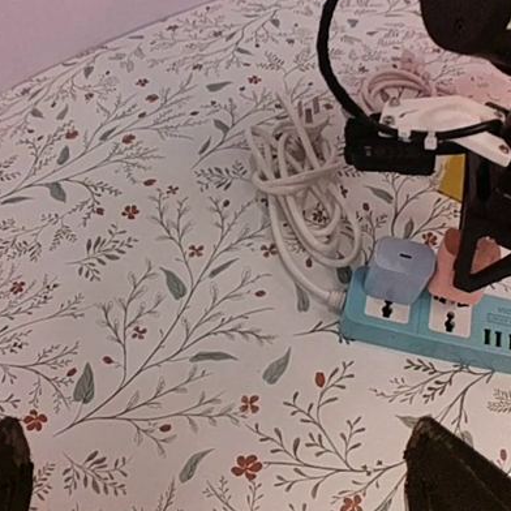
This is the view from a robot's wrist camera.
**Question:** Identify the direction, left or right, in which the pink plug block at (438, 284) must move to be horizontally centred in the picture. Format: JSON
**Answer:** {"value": "left"}

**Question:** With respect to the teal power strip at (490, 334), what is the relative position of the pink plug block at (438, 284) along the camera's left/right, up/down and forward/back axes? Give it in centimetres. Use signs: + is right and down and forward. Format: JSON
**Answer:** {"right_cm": -4.8, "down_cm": -3.9, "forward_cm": 0.1}

